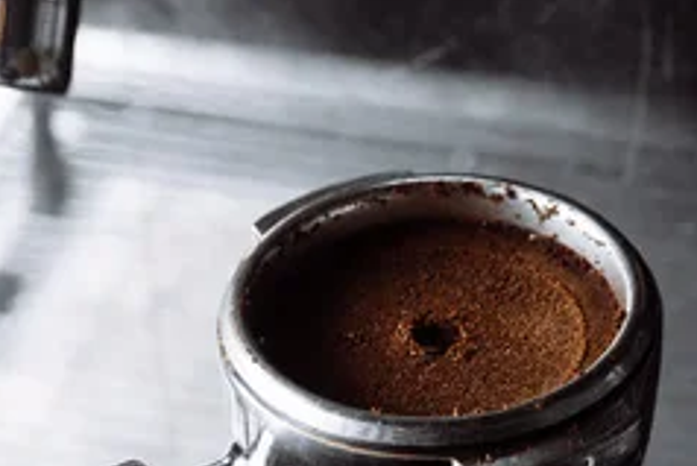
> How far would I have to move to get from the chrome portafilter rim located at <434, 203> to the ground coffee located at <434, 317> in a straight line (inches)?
1.1 in
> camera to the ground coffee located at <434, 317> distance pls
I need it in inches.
19.2 in
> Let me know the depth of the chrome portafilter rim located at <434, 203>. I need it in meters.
0.507 m
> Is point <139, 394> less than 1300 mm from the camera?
yes
